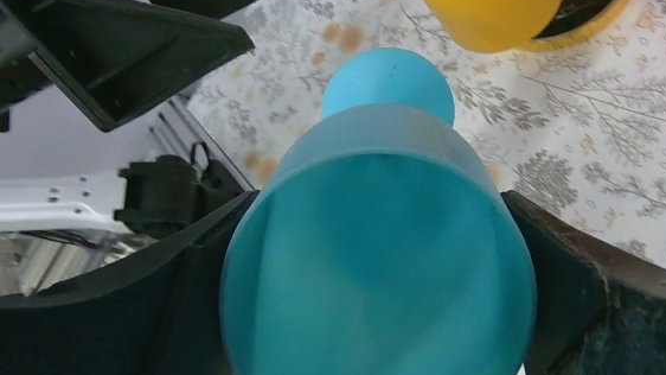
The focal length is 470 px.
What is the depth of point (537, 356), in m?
0.108
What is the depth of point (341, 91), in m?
0.246
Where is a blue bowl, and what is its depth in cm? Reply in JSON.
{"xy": [377, 280], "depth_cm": 12.5}
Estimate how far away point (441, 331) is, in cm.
11.3
